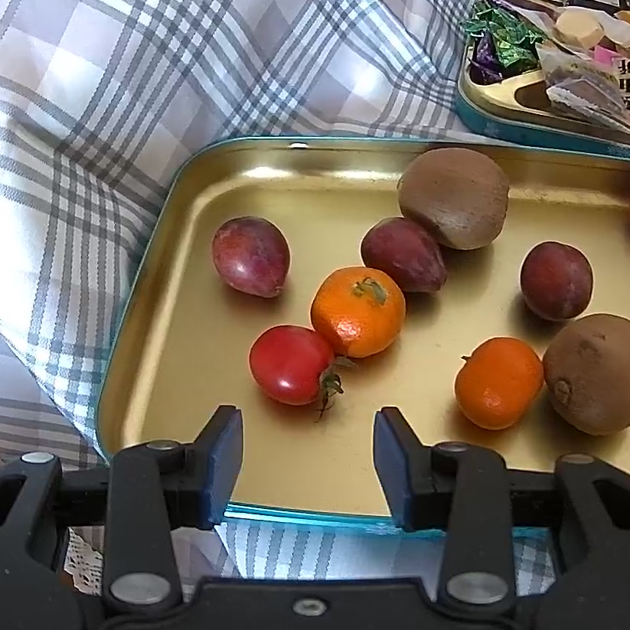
Which horizontal direction in the frame leads the gold tin tray near column 184, row 338 to the cherry tomato near column 291, row 363?
=> Right
Measured against the kiwi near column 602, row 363, does the cherry tomato near column 291, row 363 sit left or right in the frame?
=> Left
Would a finger opening of 6 centimetres be wide enough for the cherry tomato near column 291, row 363? Reply YES or NO.
=> YES
